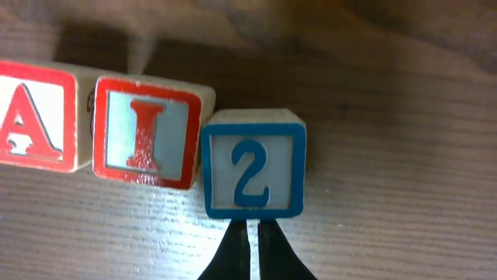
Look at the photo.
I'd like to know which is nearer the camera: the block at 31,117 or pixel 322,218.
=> The block at 31,117.
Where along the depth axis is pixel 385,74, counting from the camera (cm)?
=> 9.5 centimeters.
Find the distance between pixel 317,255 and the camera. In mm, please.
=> 114 millimeters.
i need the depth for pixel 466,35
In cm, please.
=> 9.2 centimeters.
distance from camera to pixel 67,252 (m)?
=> 0.115 meters.
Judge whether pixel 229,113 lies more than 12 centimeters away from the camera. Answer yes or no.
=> No.
